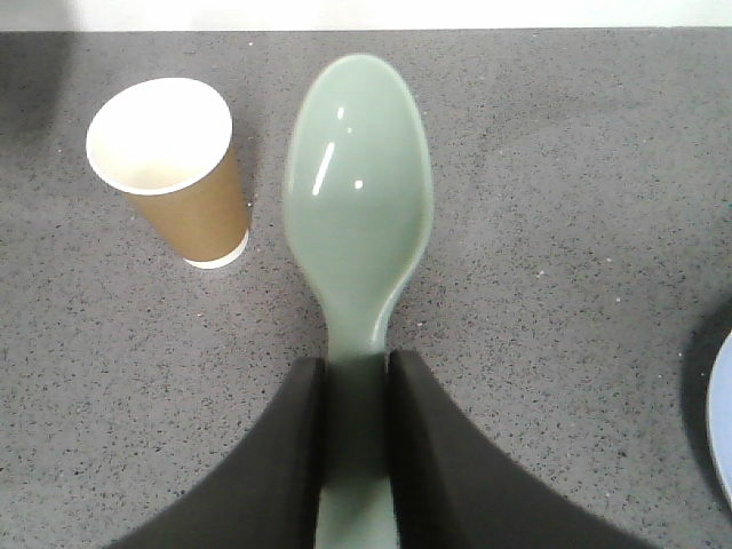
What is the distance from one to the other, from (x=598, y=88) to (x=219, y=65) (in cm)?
36.6

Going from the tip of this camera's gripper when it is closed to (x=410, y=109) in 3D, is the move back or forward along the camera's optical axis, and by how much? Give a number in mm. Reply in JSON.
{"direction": "forward", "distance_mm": 50}

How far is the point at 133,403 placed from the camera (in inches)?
15.70

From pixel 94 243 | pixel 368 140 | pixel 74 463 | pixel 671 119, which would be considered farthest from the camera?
pixel 671 119

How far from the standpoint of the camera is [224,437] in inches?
15.16

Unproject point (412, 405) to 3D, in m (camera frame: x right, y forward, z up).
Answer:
(0.010, 0.093, -0.026)

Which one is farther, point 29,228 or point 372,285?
point 29,228

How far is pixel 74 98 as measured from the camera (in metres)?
0.55

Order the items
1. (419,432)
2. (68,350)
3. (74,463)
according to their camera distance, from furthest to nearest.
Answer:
(68,350) → (74,463) → (419,432)

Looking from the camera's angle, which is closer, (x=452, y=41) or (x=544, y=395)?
(x=544, y=395)

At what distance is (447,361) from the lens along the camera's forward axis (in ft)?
1.33

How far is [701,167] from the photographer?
47.9 cm

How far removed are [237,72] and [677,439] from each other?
48.1cm

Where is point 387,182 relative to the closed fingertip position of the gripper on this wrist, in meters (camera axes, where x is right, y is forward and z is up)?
(0.010, 0.041, 0.050)

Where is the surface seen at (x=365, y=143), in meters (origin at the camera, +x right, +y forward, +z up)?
(0.004, 0.166, 0.032)

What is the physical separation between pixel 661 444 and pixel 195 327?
0.33 metres

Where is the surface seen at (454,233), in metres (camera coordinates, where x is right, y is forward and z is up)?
(0.083, 0.457, 0.014)

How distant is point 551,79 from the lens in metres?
0.54

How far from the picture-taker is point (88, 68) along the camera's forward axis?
56.6cm

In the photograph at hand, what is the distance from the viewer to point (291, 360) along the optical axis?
0.41 m

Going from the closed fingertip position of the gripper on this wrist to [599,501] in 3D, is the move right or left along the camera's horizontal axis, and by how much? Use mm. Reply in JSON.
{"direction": "right", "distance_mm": 155}

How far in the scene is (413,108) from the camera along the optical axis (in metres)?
0.17

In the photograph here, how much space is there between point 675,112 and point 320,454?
1.742 feet

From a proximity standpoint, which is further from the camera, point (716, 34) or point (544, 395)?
point (716, 34)

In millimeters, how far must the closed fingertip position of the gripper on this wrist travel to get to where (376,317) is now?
17

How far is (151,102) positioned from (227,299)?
15.4 cm

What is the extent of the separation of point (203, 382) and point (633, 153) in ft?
1.32
